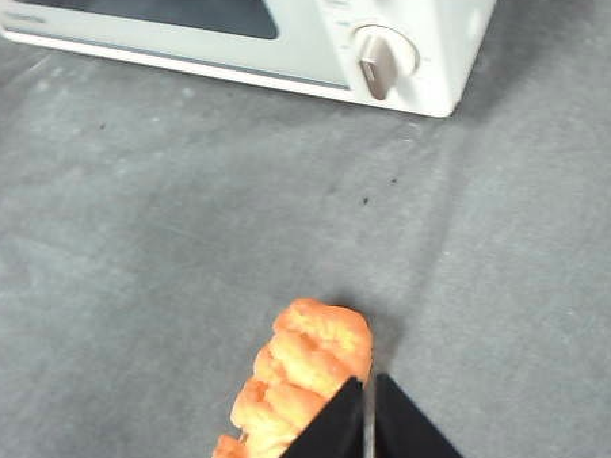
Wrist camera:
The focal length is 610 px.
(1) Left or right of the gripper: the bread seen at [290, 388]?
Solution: left
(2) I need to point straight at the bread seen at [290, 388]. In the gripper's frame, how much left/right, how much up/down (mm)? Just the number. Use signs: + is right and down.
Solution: (-38, 101)
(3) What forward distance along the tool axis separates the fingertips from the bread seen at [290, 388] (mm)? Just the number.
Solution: 152
